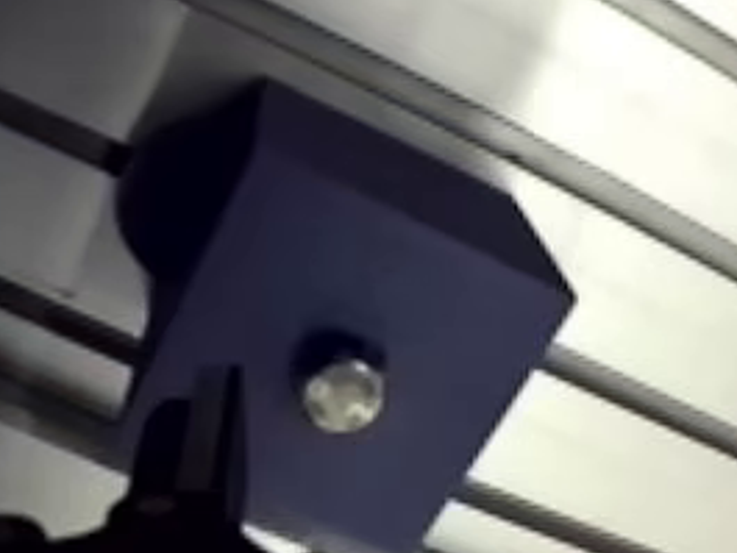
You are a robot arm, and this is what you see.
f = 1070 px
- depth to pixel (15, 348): 29.4 cm.
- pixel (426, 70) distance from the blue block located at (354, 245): 7.6 cm.
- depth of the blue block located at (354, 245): 21.4 cm.
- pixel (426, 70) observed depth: 27.1 cm.
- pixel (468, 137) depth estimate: 28.2 cm.
